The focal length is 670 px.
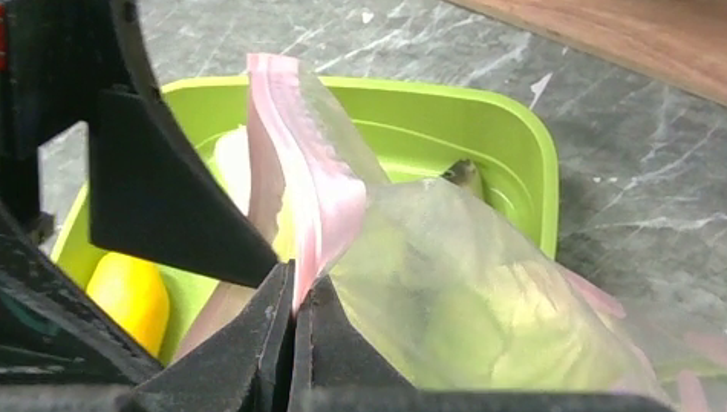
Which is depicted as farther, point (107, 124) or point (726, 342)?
point (726, 342)

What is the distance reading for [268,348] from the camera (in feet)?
0.310

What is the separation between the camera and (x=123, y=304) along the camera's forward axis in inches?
19.15

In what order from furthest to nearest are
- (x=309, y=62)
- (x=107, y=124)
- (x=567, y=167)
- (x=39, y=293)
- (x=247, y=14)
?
(x=247, y=14), (x=309, y=62), (x=567, y=167), (x=107, y=124), (x=39, y=293)

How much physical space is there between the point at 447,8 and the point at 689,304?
30.9 centimetres

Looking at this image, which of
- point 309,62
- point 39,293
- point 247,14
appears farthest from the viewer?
point 247,14

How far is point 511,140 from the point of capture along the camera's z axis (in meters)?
0.442

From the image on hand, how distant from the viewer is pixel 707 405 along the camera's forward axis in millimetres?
376

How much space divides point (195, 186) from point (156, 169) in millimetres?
15

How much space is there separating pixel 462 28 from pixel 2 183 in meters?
0.432

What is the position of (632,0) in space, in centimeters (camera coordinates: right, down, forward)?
(20.3, -15.6, 51.1)

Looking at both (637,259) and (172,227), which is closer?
(172,227)

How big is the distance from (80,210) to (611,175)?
0.396 meters

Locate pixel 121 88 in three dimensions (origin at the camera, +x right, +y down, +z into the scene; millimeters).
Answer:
(-86, -42, 229)

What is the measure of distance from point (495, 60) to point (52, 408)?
539mm

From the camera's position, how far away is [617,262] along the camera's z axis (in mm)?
444

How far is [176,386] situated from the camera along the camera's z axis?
3.10 inches

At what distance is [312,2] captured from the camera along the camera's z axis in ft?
2.091

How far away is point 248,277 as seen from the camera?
0.836ft

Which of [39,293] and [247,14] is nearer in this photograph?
[39,293]

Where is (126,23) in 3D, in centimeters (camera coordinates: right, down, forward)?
(-8.4, -6.4, 22.9)

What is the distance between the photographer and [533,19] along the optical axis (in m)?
0.535

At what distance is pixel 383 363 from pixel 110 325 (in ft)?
0.327
